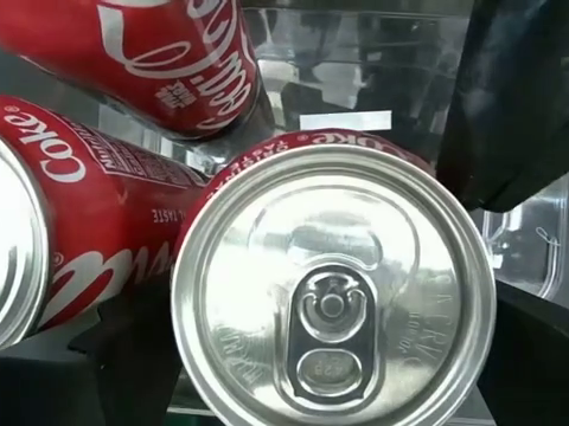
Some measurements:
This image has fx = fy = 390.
1. distance camera pixel <43, 149>
(A) 3.7 cm
(B) 7.4 cm
B
2. Identify the one closer to the camera: pixel <511, 342> or pixel <414, 114>.
(A) pixel <414, 114>
(B) pixel <511, 342>
B
3. Need depth of the red soda can @ <333, 309> from the camera.
(A) 3.5 cm
(B) 6.8 cm
B
4. Tell me how far it is between pixel <556, 149> and the red soda can @ <333, 309>.
(A) 4.6 cm
(B) 8.8 cm
A
